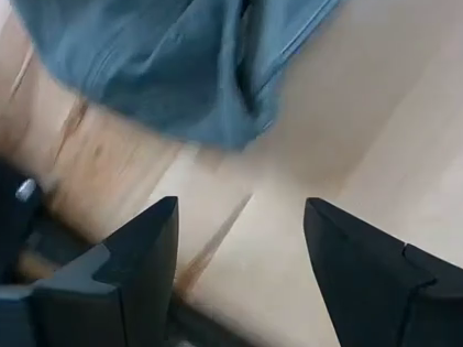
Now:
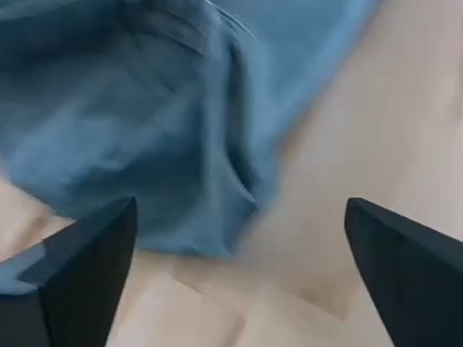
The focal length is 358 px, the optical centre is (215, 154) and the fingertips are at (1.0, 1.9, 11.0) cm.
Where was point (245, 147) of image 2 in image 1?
[253, 76]
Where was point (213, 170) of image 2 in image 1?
[223, 91]
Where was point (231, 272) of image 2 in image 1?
[244, 160]
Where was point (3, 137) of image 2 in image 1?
[40, 34]
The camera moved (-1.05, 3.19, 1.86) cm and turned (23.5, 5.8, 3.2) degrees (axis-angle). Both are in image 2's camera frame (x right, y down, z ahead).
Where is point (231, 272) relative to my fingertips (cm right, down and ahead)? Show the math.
In image 1: (244, 160)
Lens distortion: small
Without the rotation = (244, 160) rotated by (-23.5, -5.8, -3.2) degrees = (213, 316)
Parallax in y = 316 - 272 = 44 px
Pixels from centre = 316 - 154 = 162 px
Depth = (focal length * move down - pixels from centre * move ahead) / parallax = (358 * 3.19 - 162 * 1.86) / 44 = (1142.02 - 301.32) / 44 = 840.7 / 44 = 19.1 cm
Right of the camera = (x - centre x) * depth / focal length = (231 - 215) * 19.1 / 358 = 0.9 cm
Down from the camera = (y - centre y) * depth / focal length = (272 - 154) * 19.1 / 358 = 6.3 cm
Offset = (right, down, depth) - fingertips = (0.9, 6.3, 19.1) - (1.0, 1.9, 11.0) = (-0.1, 4.4, 8.1) cm
Would the fingertips close on that exact spot? no
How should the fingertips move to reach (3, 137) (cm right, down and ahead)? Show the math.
In image 1: (40, 34)
Lens distortion: small
Without the rotation = (40, 34) rotated by (-23.5, -5.8, -3.2) degrees = (-1, 194)
Parallax in y = 194 - 137 = 57 px
Pixels from centre = 194 - 154 = 40 px
Depth = (focal length * move down - pixels from centre * move ahead) / parallax = (358 * 3.19 - 40 * 1.86) / 57 = (1142.02 - 74.4) / 57 = 1067.62 / 57 = 18.7 cm
Right of the camera = (x - centre x) * depth / focal length = (3 - 215) * 18.7 / 358 = -11.1 cm
Down from the camera = (y - centre y) * depth / focal length = (137 - 154) * 18.7 / 358 = -0.9 cm
Offset = (right, down, depth) - fingertips = (-11.1, -0.9, 18.7) - (1.0, 1.9, 11.0) = (-12.1, -2.8, 7.7) cm
Would the fingertips close on that exact spot? no
